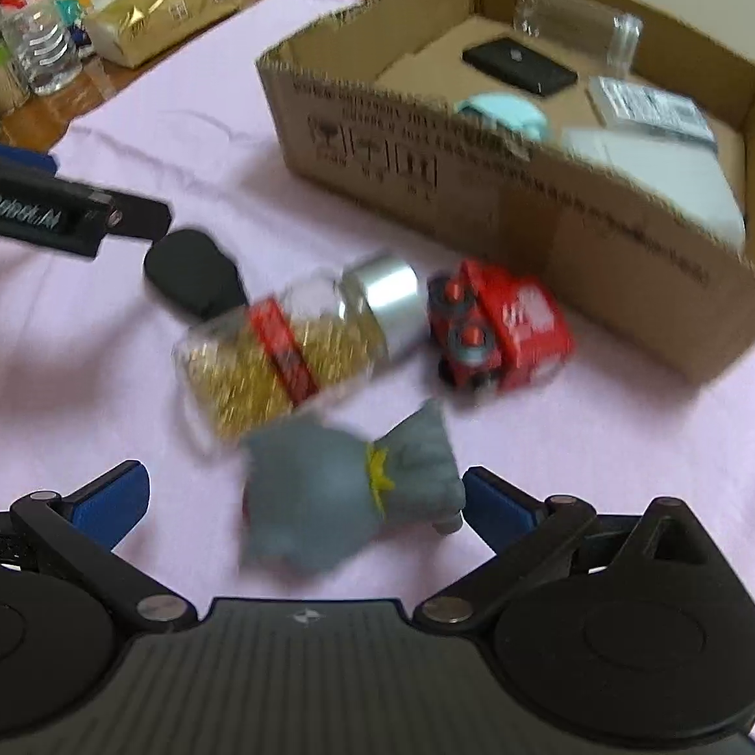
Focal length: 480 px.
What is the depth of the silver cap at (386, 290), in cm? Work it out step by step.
True span: about 3.6 cm
Endpoints: (368, 260), (419, 343)
Apparent span = sqrt((419 - 368)^2 + (343 - 260)^2) = 97 px
Distance = focal length * true span / apparent span = 480 * 3.6 / 97 = 17.8 cm
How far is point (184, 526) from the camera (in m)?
0.185
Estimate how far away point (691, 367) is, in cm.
15.8
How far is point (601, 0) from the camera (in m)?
0.226
